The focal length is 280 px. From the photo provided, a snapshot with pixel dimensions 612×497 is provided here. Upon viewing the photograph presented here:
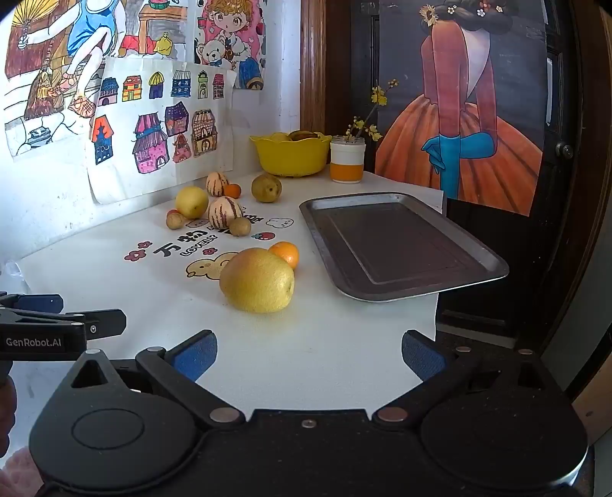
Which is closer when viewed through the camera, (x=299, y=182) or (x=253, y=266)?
(x=253, y=266)

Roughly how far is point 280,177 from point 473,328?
0.987 meters

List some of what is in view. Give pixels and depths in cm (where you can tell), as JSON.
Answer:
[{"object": "small orange", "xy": [285, 253]}, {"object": "big yellow-green citrus", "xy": [257, 280], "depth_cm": 21.6}, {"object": "empty metal tray", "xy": [398, 245], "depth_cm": 35.2}, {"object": "yellow fruit", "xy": [192, 202], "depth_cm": 41.6}, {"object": "yellow bowl", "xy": [292, 155], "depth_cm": 62.1}, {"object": "striped melon", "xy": [225, 212], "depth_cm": 38.5}]

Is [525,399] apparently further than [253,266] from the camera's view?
No

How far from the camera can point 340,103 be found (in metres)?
0.800

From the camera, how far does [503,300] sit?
95.9 cm

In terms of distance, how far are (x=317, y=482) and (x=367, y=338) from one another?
18.6 cm

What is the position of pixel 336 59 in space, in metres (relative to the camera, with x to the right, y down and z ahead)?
(0.082, -0.622, 0.702)

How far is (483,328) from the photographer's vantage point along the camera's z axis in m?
1.038

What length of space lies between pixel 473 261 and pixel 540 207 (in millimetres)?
789

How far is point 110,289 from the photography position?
26.0cm

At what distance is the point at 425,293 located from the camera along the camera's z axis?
237 millimetres

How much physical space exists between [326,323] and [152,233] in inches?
12.32

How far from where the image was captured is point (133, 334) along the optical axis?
20.6 centimetres

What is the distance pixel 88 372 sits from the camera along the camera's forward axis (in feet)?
0.211

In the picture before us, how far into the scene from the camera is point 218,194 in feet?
1.790

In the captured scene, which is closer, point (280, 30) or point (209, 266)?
point (209, 266)

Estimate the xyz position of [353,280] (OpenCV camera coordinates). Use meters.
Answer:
(0.045, 0.016, 0.289)
